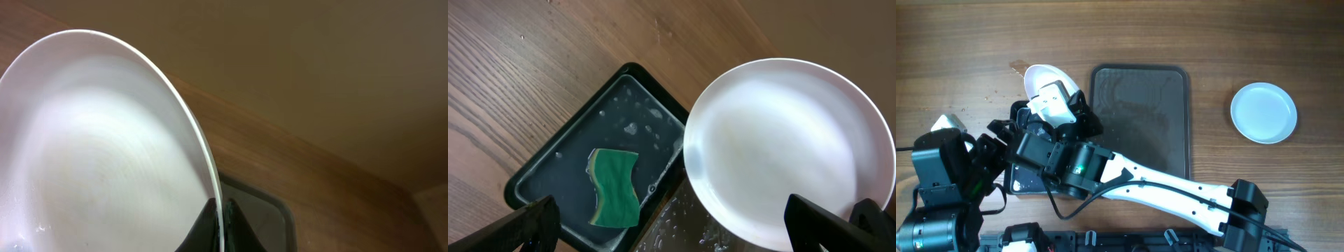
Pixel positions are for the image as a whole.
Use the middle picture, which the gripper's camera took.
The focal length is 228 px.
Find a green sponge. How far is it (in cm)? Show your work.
Position in the image: (615, 188)
Endpoints: (612, 149), (615, 227)
Size in the image = √((615 − 612)² + (227 − 149)²) = 78 px
Actual size ≈ 11.9 cm
Depth = focal length × actual size ÷ size in the image = 228 × 11.9 ÷ 78 = 34.8 cm
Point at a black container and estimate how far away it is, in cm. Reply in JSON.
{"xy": [553, 168], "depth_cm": 33.0}
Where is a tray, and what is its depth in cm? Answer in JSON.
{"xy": [682, 224], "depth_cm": 41.1}
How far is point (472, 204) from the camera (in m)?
0.29
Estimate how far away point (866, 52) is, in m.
0.51
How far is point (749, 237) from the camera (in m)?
0.22
